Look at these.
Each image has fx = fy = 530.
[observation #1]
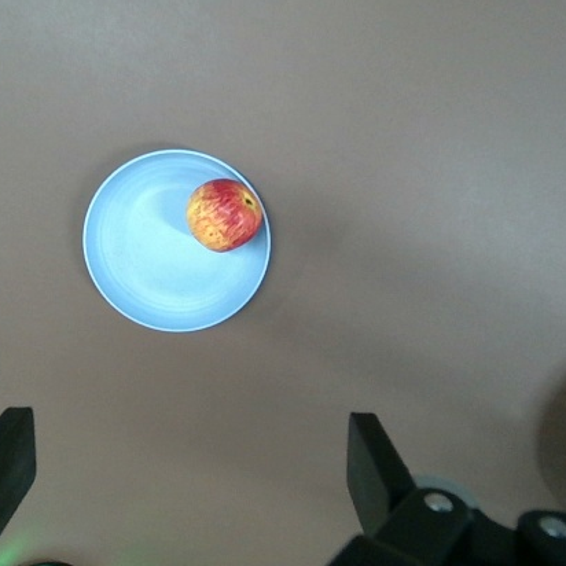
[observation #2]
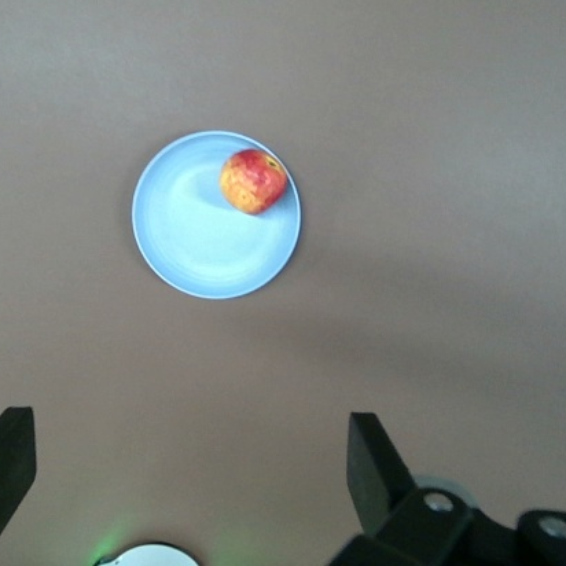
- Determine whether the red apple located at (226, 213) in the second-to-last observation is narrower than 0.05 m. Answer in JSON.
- {"value": false}
